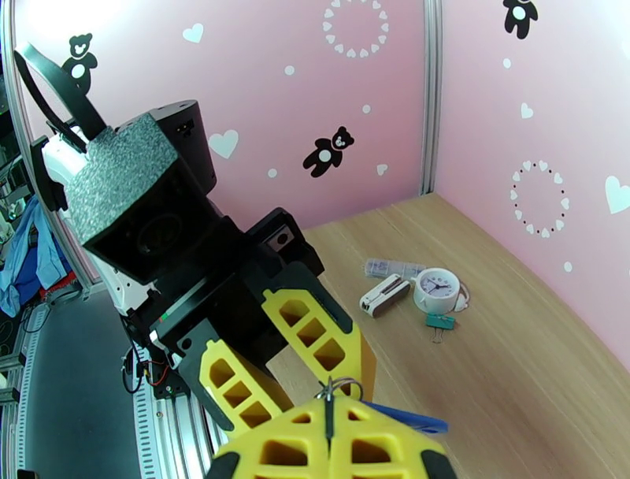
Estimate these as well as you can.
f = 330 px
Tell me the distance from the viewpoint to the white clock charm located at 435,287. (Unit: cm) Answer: The camera is 60.3 centimeters from the white clock charm located at 435,287.
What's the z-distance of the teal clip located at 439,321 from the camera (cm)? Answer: 56.2 centimeters from the camera.
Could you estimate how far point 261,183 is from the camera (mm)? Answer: Maybe 795 millimeters.
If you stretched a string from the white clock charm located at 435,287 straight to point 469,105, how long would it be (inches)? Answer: 18.8 inches or so.
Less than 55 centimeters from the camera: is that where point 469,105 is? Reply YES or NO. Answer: NO.
